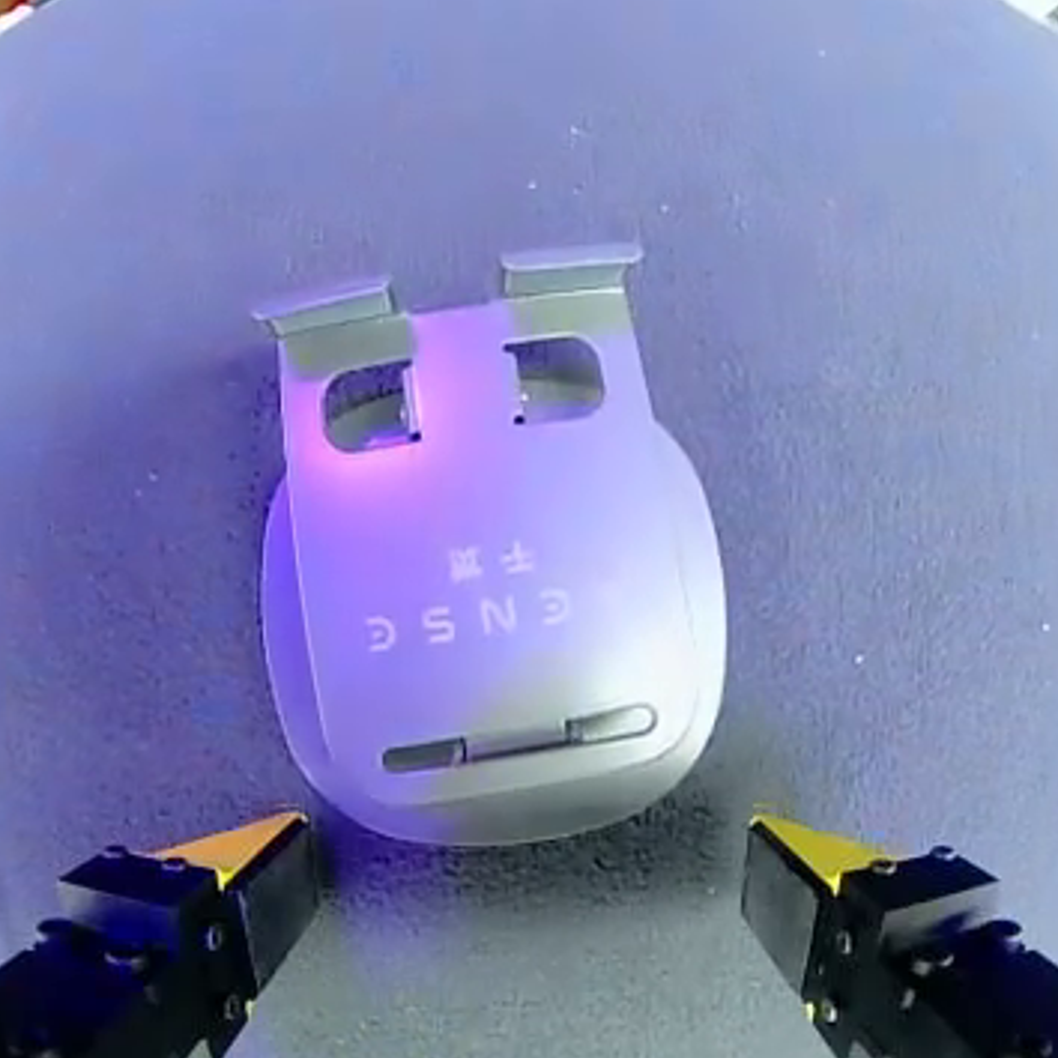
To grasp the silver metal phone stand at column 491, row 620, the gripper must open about 8.3 centimeters.
